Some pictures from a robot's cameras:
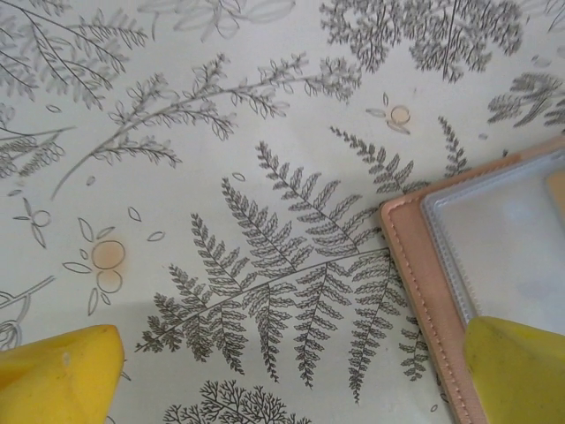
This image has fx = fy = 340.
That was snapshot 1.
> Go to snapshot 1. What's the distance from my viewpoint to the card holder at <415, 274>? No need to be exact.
Around 5 inches
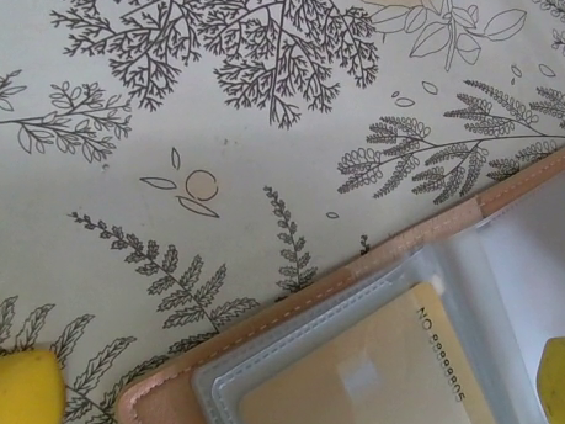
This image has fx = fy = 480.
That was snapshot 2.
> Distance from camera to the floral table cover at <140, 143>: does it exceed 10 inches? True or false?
False
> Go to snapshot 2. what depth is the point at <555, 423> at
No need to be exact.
Around 4 inches
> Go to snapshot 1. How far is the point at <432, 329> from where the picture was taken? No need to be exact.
Around 5 inches
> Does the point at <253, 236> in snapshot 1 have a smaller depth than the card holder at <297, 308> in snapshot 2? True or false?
False
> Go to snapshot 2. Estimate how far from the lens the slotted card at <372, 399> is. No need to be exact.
Around 4 inches
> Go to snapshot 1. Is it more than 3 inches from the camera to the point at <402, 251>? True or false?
True
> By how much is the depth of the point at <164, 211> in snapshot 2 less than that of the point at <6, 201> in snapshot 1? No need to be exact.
1 inch
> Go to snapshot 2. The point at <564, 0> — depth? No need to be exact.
Around 6 inches
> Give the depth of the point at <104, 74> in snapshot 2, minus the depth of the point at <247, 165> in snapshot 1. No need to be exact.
-1 inch
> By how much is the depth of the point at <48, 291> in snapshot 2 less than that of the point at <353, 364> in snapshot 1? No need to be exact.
1 inch
